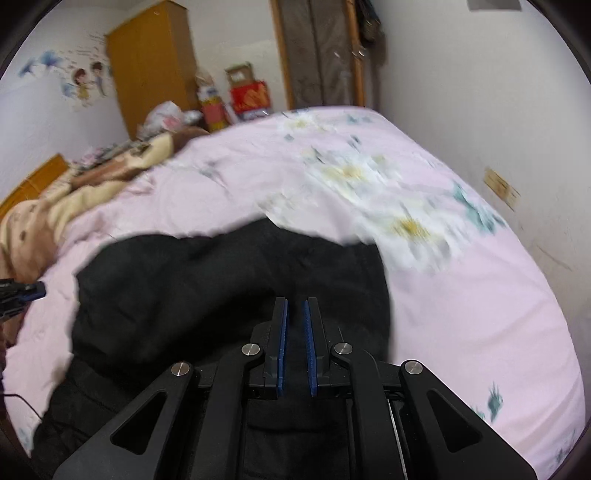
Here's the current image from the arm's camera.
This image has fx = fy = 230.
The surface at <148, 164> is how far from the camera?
75.6 centimetres.
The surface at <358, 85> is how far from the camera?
149.4 centimetres.
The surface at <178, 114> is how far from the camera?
140.9 centimetres.
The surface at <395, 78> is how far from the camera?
138.1 centimetres.
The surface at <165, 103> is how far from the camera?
132.4 centimetres.
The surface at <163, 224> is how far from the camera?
44.5 centimetres.
